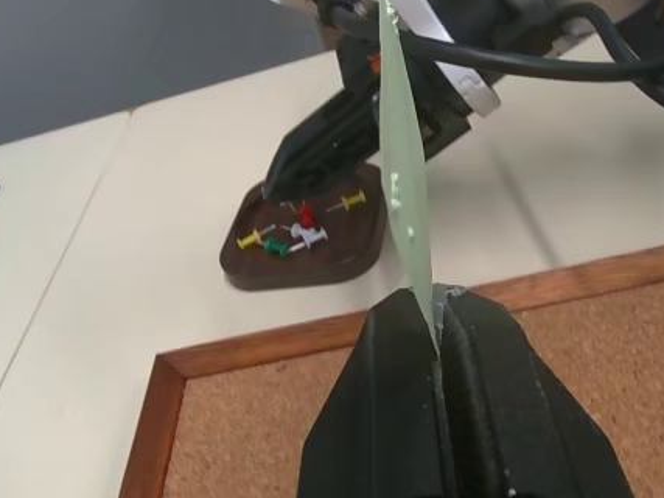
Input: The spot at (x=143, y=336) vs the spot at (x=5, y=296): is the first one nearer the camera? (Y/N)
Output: Y
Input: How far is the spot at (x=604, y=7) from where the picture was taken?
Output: 0.23m
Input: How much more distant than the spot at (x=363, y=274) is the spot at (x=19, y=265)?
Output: 0.11m
